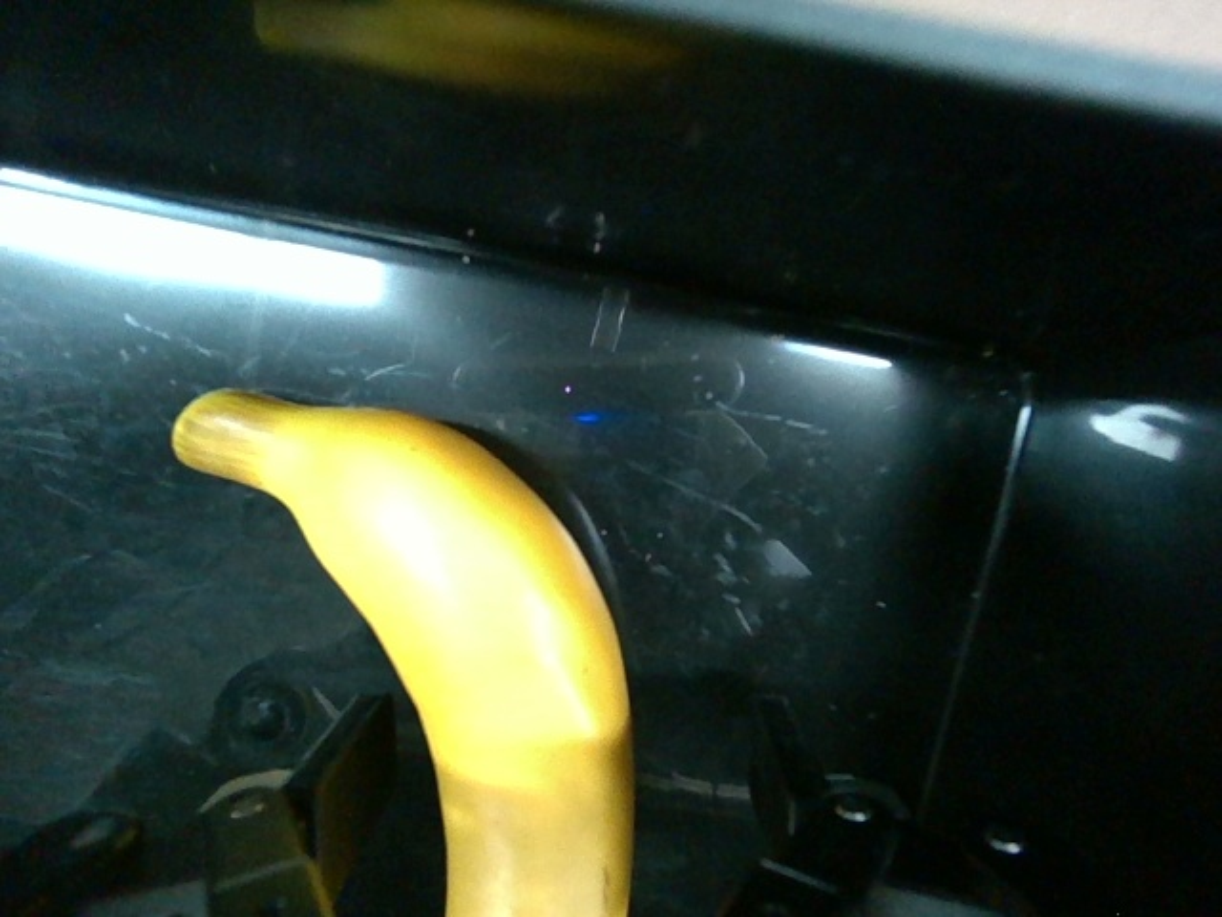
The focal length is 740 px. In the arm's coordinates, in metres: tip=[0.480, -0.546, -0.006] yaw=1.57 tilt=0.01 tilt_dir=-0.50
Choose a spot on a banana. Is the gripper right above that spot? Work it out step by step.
Banana: pixel (478, 593)
Going straight down, the gripper lands at: (570, 746)
Offset right in the picture ≈ -0.010 m
Offset up in the picture ≈ 0.046 m
Picture right, in the arm's axes = (cos(yaw), sin(yaw)) = (cos(1.57), sin(1.57)) = (0.001, 1.000)
Picture up, in the arm's axes = (-sin(yaw), cos(yaw)) = (-1.000, 0.001)
Move = offset right · picture right + offset up · picture up = -0.010 · (0.001, 1.000) + 0.046 · (-1.000, 0.001) = (-0.046, -0.010) m
Target = tip + move = (0.480, -0.546) + (-0.046, -0.010) = (0.434, -0.556) m
Distance to move = √((-0.046)² + (-0.010)²) = 0.047 m
Lined up (within 0.02 m)? 0.047 ≥ 0.02, so no
